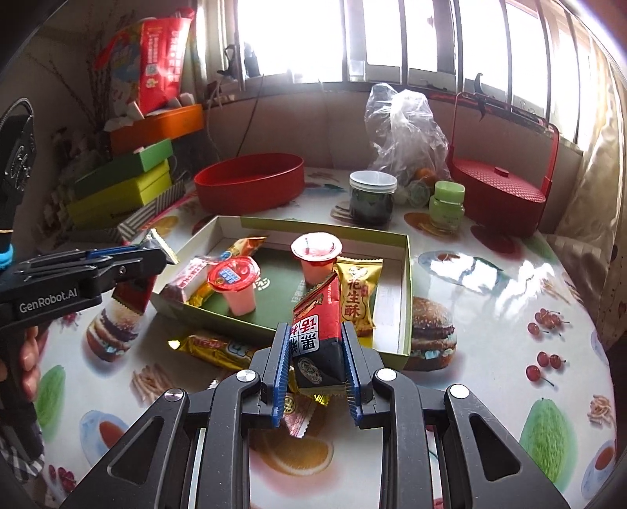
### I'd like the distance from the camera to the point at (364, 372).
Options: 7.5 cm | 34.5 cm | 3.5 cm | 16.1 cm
7.5 cm

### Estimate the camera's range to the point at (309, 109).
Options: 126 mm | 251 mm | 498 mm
498 mm

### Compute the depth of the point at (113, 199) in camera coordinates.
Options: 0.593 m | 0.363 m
0.363 m

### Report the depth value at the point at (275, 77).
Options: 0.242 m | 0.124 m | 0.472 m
0.472 m

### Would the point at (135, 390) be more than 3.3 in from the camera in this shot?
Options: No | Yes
Yes

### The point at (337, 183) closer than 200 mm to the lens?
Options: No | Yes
No

